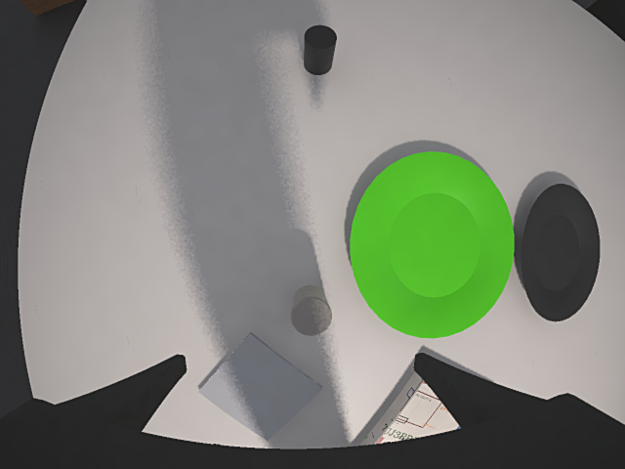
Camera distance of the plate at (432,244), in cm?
approximately 30.0 cm
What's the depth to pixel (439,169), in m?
approximately 0.293 m
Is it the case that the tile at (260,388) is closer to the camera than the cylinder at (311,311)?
no
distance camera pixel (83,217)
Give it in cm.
approximately 29.0 cm
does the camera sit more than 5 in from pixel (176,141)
yes
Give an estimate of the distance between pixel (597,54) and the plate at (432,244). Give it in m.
approximately 0.593 m
